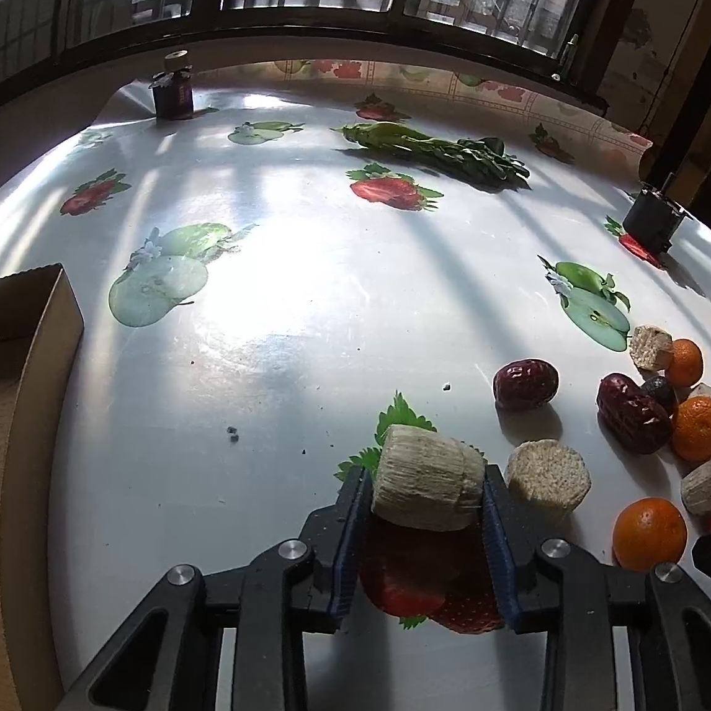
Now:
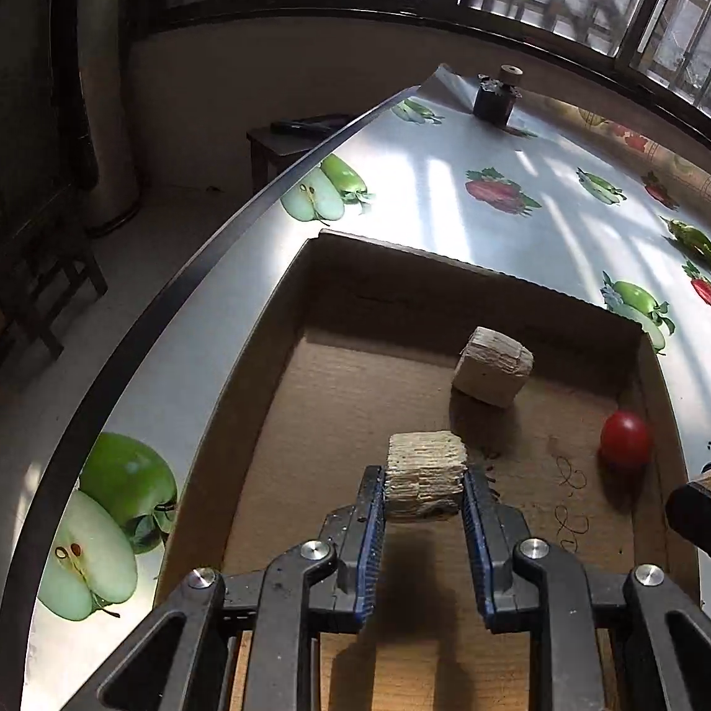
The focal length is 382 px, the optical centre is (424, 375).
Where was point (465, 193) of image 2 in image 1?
[55, 213]
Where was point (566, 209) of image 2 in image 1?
[169, 174]
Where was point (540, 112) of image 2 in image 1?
[233, 84]
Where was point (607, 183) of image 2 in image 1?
[282, 124]
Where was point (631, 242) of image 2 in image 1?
[252, 172]
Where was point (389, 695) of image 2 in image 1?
out of view
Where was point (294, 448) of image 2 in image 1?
out of view
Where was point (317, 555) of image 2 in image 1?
on the gripper
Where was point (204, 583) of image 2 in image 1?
on the gripper
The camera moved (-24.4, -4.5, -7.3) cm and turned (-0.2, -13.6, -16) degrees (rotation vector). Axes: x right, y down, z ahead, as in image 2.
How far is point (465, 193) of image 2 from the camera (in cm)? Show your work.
Same point in image 1: (55, 213)
Lens distortion: too large to triangulate
Estimated depth: about 31.3 cm
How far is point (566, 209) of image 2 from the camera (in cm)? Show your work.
Same point in image 1: (169, 174)
Lens distortion: too large to triangulate
Estimated depth: about 34.1 cm
